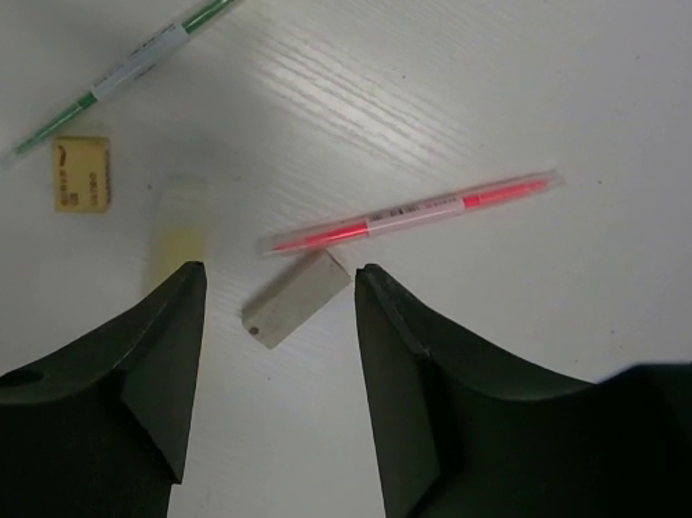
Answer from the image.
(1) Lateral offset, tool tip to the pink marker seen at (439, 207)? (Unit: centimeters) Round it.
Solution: Right 8 centimeters
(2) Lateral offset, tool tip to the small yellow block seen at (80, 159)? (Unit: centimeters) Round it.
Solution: Left 9 centimeters
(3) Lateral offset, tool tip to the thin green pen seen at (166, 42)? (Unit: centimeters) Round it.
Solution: Left 5 centimeters
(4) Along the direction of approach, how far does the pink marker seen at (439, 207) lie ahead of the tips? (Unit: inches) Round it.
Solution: Approx. 3 inches
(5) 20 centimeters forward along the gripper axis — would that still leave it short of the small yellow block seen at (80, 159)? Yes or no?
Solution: No
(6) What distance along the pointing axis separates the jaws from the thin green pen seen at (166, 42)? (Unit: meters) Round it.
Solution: Approx. 0.12 meters
